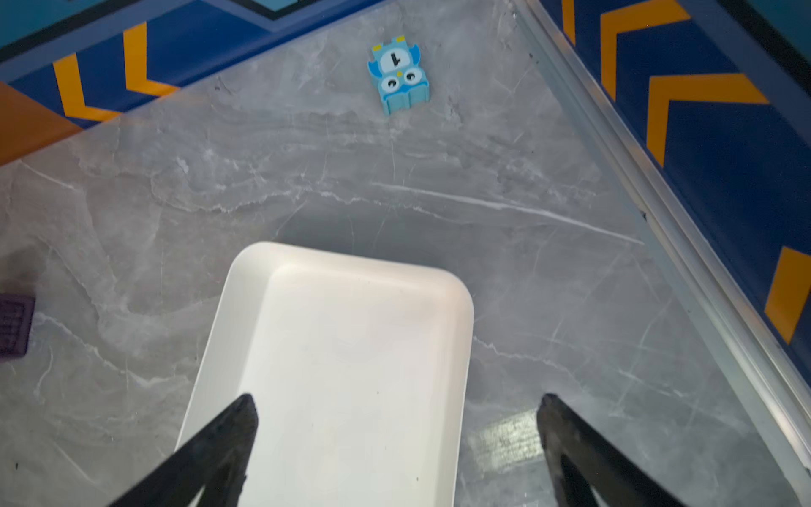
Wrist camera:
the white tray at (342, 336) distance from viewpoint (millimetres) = 238
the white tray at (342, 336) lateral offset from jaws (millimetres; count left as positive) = 47
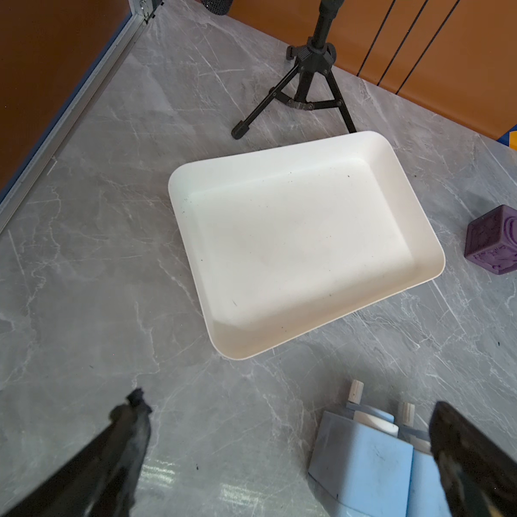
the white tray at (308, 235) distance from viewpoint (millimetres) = 344
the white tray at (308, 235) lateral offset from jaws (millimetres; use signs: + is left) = -18
